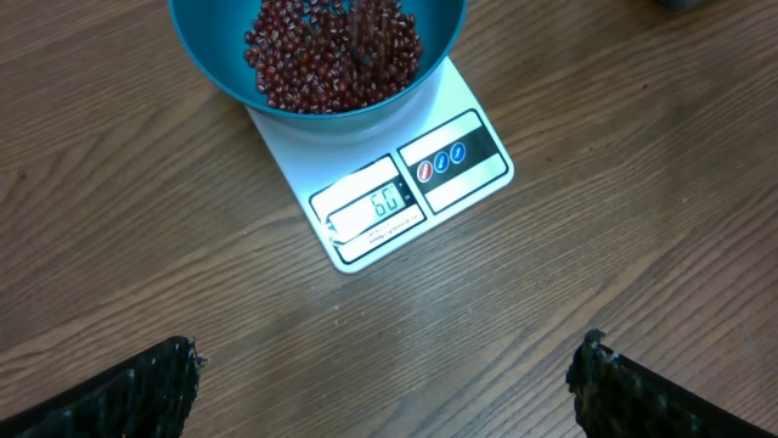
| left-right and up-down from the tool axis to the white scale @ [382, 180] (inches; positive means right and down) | [-0.2, 1.1] |
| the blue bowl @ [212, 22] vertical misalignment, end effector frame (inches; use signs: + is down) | -3.0 |
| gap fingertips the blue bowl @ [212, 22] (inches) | 9.7 |
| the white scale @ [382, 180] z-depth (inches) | 11.3 |
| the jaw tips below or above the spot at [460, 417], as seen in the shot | above |
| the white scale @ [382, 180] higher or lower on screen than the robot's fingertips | higher |
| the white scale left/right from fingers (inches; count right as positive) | -0.2 |
